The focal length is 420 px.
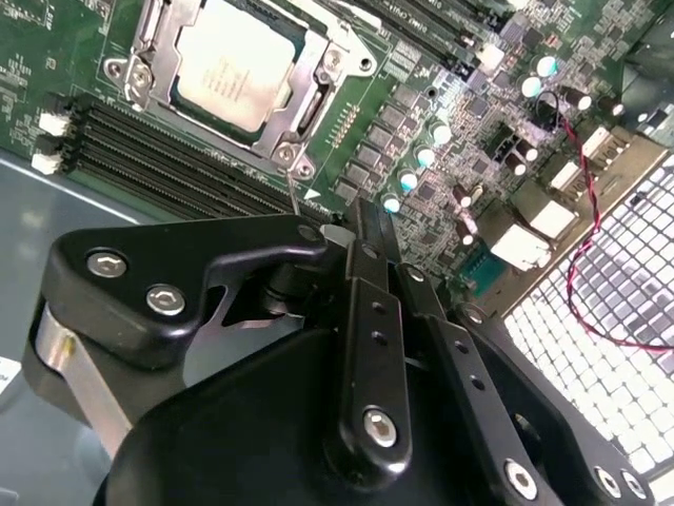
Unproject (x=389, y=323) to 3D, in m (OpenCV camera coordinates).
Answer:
(0.011, 0.015, 0.089)

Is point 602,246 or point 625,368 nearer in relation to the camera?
point 625,368

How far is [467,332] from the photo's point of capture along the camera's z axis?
0.10m

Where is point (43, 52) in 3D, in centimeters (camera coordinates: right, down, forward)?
(-12.5, -8.5, 17.8)

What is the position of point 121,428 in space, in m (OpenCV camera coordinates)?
(-0.032, 0.027, 0.063)

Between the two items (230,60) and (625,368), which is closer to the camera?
(625,368)

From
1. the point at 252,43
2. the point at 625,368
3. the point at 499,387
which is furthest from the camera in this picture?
the point at 252,43

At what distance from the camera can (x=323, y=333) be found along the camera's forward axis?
0.09 m

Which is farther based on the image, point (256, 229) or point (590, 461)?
point (256, 229)

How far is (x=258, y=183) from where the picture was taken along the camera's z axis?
206mm

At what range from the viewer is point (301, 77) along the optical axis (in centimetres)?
17.6

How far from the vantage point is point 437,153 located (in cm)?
19.9

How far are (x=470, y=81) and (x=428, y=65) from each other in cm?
2.3

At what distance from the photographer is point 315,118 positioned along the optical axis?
0.611 feet

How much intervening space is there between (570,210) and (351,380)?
16.0cm

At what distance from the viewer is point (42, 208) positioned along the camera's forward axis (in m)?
0.19

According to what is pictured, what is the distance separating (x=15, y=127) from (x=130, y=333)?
189mm

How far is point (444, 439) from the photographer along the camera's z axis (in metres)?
0.07

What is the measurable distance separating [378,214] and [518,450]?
95 mm

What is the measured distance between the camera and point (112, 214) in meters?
0.21

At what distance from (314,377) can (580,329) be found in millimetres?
134

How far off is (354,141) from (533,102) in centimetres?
8.2

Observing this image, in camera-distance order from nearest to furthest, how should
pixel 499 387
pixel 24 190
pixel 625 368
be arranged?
1. pixel 499 387
2. pixel 625 368
3. pixel 24 190
